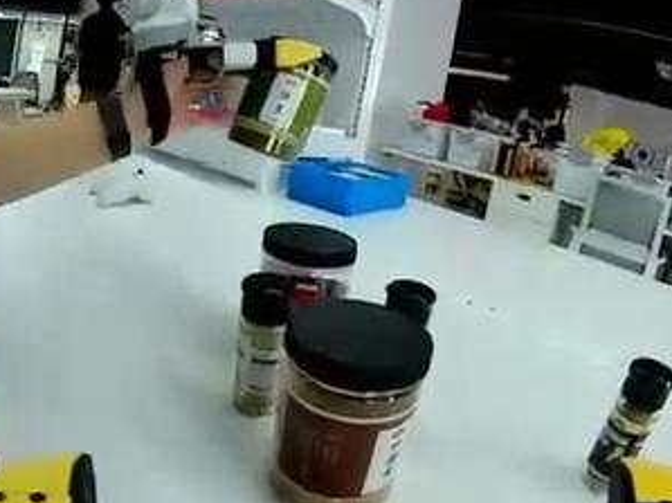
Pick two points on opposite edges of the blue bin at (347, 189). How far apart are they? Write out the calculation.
True span ≈ 29.9 cm
Edges: (288, 183), (407, 192)
Span in the image = √((407 − 288)² + (192 − 183)²) = 119 px
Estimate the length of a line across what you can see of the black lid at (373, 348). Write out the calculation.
True span ≈ 7.8 cm
Edges: (286, 337), (429, 355)
Span in the image = √((429 − 286)² + (355 − 337)²) = 144 px
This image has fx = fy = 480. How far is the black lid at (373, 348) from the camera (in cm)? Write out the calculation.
Depth = focal length × true span ÷ span in the image = 480 × 7.8 ÷ 144 = 26.0 cm
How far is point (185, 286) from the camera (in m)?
0.555
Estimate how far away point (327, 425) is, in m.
0.241
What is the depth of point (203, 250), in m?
0.685
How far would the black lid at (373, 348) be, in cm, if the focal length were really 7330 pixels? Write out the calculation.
Depth = focal length × true span ÷ span in the image = 7330 × 7.8 ÷ 144 = 397.0 cm
